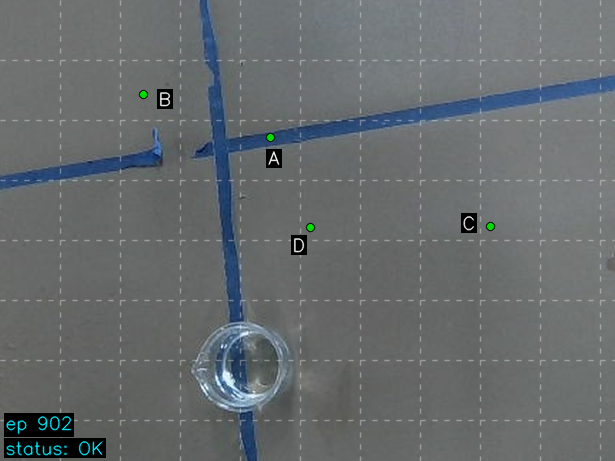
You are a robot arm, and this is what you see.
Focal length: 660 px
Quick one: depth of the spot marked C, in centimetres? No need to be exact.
around 42cm
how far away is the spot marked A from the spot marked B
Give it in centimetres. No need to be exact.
around 10cm
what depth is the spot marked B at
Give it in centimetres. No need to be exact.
around 47cm
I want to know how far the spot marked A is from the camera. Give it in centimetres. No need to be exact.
around 45cm
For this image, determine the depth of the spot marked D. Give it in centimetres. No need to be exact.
around 44cm
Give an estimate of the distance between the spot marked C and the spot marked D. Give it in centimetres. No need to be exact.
around 12cm
